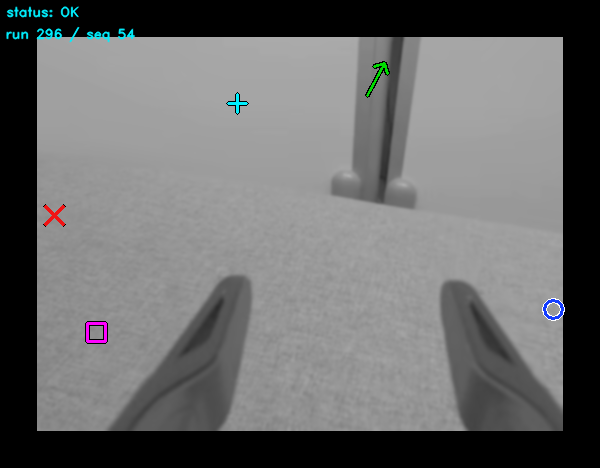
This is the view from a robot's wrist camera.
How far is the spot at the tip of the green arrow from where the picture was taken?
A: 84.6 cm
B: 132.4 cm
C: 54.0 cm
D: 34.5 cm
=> C
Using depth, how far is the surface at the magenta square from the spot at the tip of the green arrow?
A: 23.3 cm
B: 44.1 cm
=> B
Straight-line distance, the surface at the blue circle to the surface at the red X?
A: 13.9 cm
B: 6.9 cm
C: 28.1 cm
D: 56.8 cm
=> C
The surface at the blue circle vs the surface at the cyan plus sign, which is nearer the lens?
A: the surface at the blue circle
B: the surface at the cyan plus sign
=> A
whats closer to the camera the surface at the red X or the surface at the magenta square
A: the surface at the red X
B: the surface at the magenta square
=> B
